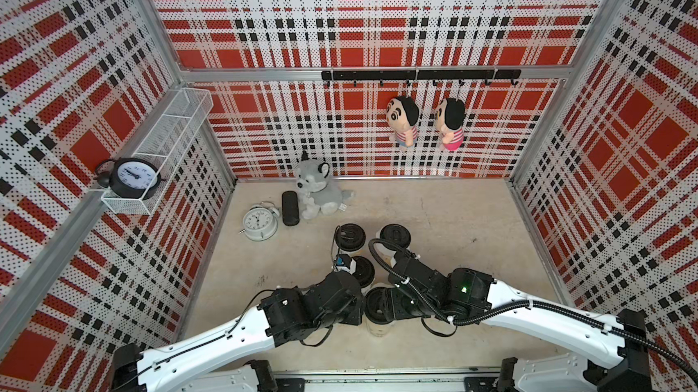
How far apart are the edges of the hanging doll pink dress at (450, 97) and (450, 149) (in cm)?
16.7
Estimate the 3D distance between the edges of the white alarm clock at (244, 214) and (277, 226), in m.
0.12
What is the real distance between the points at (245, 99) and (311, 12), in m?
0.36
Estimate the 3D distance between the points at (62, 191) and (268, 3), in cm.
63.6
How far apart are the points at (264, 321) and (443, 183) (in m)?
0.95
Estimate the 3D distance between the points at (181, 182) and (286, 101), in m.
0.43
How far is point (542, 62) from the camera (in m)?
0.91
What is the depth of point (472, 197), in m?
1.19
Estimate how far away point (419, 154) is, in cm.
121.8
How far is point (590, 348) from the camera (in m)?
0.42
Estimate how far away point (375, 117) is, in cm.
107.1
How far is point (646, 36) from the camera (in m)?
0.70
